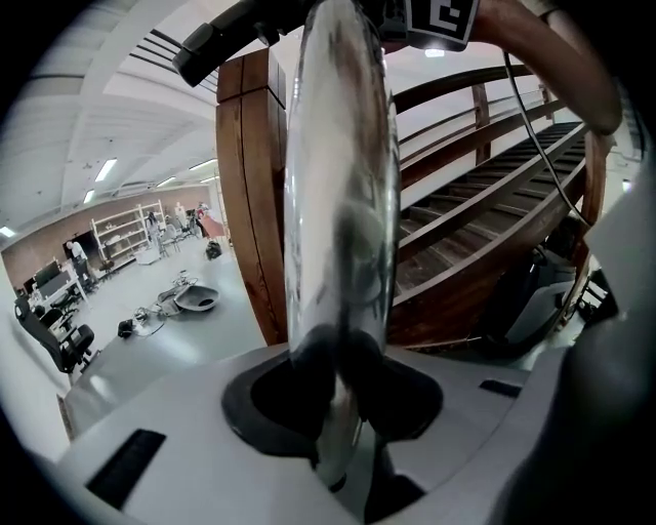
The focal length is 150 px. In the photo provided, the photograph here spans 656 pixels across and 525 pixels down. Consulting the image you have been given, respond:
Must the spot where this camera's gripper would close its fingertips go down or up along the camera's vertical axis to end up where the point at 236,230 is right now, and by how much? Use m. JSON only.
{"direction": "up", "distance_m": 0.150}

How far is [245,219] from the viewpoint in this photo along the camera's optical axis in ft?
1.242

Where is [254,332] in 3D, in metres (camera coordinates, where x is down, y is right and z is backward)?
(0.497, -0.523, -1.022)

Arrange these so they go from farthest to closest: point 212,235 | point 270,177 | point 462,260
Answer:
point 212,235 > point 462,260 > point 270,177

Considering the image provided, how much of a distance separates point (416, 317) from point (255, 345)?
99.2 cm

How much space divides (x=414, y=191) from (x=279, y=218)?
1.707 meters

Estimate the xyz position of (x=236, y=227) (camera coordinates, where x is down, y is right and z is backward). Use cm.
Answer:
(-10.4, -24.9, -38.8)

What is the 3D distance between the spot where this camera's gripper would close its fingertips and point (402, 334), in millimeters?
800

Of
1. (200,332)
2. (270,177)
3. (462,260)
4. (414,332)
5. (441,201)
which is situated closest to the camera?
(270,177)

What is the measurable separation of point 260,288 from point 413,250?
49.4 centimetres

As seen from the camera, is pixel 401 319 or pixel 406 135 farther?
pixel 406 135

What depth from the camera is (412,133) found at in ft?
4.065

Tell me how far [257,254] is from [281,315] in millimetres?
233

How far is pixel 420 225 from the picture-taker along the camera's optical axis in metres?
1.277

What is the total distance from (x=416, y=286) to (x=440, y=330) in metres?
0.333

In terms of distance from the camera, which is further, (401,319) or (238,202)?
(401,319)

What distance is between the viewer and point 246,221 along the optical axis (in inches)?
15.01

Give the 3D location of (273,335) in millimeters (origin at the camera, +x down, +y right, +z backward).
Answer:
(287, -215, -577)

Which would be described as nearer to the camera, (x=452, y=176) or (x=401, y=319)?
(x=401, y=319)

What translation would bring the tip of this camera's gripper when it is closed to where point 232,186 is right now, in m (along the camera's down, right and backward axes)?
(-0.256, -0.251, -0.230)

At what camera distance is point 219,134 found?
27.8cm

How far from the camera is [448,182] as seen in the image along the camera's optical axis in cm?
137.1

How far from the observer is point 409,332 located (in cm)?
72.2

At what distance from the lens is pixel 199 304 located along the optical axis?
1.222 m

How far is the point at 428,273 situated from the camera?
30.75 inches

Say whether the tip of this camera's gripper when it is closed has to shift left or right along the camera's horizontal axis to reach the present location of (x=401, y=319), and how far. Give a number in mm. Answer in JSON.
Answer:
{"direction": "right", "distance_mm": 353}

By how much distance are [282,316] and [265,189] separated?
1.345 ft
